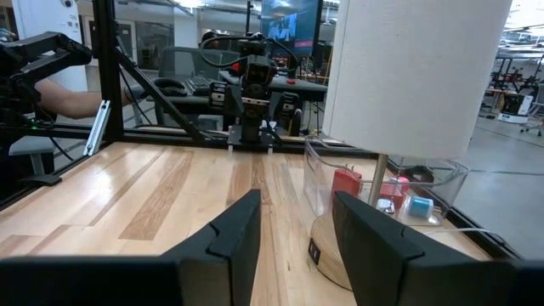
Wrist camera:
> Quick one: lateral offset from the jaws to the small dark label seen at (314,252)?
0.043 m to the right
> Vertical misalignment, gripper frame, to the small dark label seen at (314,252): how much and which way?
0.187 m down
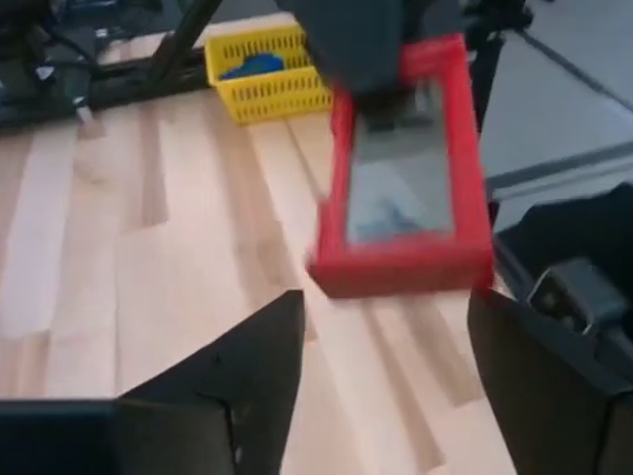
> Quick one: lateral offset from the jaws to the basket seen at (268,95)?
0.099 m to the left
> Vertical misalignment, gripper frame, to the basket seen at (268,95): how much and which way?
0.029 m up
